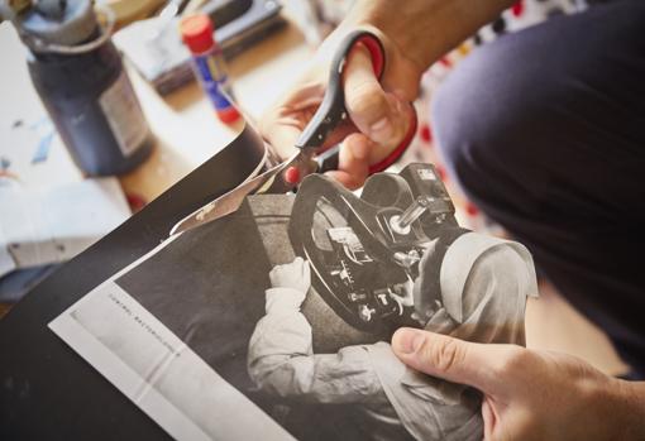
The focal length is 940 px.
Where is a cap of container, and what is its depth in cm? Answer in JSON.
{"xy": [197, 33], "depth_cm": 69.2}
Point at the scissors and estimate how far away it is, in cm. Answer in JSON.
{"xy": [307, 138], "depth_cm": 60.1}
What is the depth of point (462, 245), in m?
0.548
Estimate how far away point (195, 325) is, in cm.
53.0
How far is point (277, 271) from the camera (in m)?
0.547
